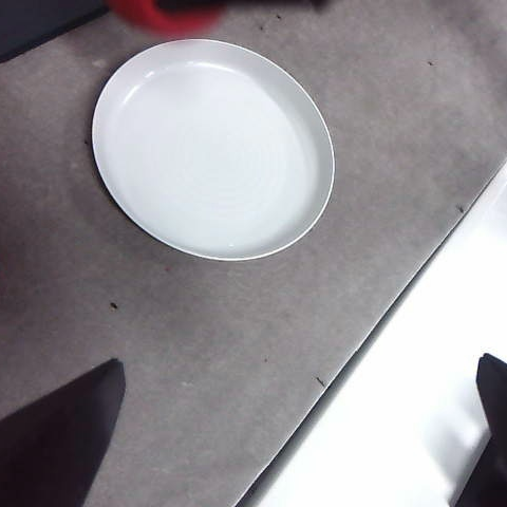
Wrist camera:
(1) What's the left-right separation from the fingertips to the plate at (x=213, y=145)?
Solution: 7.2 cm left.
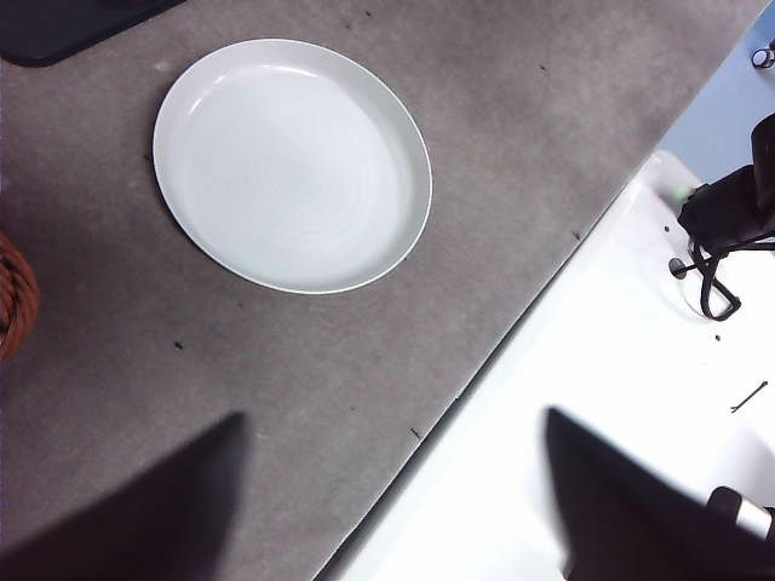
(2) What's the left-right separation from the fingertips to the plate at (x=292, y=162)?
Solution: 7.3 cm left.
